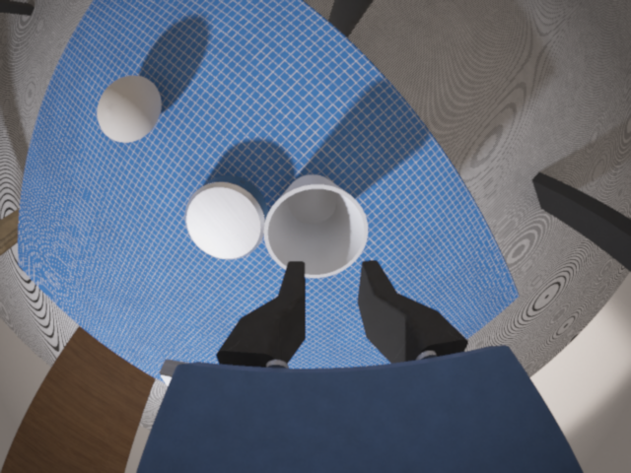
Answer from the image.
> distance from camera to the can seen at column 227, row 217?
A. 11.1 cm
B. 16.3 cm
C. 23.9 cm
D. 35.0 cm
C
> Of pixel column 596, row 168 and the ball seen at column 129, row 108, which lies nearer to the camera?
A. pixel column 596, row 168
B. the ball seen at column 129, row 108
B
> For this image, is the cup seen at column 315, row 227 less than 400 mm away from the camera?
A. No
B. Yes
B
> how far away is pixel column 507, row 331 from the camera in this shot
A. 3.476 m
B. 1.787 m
B
